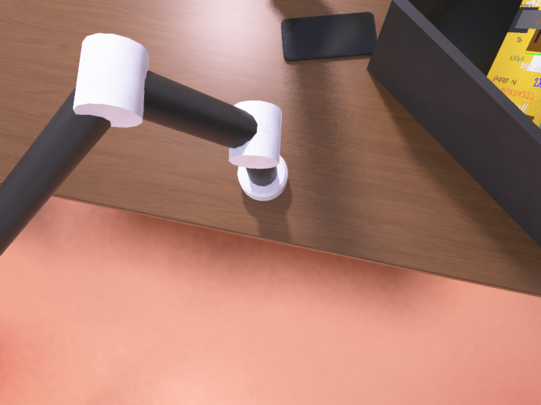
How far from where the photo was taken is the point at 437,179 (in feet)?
2.175

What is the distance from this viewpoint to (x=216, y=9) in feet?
2.370

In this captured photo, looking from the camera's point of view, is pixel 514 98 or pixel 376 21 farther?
pixel 376 21

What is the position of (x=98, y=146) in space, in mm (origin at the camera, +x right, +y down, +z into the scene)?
(-253, -82, 687)

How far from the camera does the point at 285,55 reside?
0.696m

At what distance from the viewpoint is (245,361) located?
1490 mm

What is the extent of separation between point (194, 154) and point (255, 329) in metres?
0.958

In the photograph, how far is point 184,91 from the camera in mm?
404

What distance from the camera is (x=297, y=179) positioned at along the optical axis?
0.669 meters

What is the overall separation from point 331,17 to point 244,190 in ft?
0.976

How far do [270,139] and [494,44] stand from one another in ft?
1.442

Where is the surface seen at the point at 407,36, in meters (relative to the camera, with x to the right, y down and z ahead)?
(0.162, -0.197, 0.554)

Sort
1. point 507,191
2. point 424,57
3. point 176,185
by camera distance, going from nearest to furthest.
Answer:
1. point 424,57
2. point 507,191
3. point 176,185

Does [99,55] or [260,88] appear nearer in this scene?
[99,55]

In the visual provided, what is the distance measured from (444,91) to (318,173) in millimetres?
198

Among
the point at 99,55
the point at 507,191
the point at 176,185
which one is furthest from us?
the point at 176,185

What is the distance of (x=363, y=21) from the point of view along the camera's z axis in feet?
2.303

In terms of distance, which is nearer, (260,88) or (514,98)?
(514,98)

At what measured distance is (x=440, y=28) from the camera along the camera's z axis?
0.702 metres

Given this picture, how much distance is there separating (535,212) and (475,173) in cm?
9.2

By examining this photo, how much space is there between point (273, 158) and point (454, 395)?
130.8cm

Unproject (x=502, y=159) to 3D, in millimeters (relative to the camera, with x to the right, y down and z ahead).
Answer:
(282, -52, 571)

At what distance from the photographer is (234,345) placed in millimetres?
1500
